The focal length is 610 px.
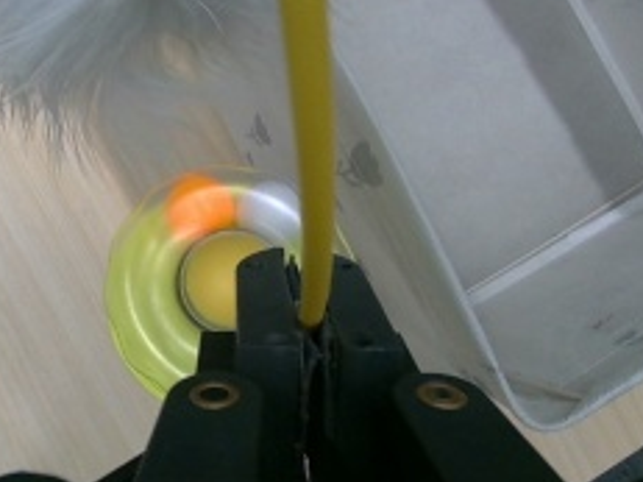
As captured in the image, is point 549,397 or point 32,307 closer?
point 549,397

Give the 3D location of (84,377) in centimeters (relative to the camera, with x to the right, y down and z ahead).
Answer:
(-15.3, 8.8, 37.3)

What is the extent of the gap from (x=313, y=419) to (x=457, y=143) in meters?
0.38

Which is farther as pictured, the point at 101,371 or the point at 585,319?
the point at 101,371

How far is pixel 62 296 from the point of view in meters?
0.38

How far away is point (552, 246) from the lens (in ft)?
1.49

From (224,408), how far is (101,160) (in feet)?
1.16

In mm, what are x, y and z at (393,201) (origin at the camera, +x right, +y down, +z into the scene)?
(26, -14, 231)

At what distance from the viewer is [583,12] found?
0.48 meters

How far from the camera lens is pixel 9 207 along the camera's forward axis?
1.222 ft

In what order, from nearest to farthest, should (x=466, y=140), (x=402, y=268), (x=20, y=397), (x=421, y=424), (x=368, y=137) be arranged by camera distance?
(x=421, y=424), (x=368, y=137), (x=402, y=268), (x=20, y=397), (x=466, y=140)

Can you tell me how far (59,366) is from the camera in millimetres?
370

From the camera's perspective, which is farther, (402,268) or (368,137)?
(402,268)

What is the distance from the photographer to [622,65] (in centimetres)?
47.2

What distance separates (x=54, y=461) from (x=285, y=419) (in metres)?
0.35

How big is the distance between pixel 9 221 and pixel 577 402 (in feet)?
1.10

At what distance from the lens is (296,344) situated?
84 mm

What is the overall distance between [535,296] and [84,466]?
0.30m

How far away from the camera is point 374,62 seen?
43.8 cm

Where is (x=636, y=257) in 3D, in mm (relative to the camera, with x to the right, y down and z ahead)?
(176, 10, 367)

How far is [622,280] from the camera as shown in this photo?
34.6 centimetres

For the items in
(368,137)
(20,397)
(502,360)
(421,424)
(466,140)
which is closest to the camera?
(421,424)

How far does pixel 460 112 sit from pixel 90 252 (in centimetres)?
27.5
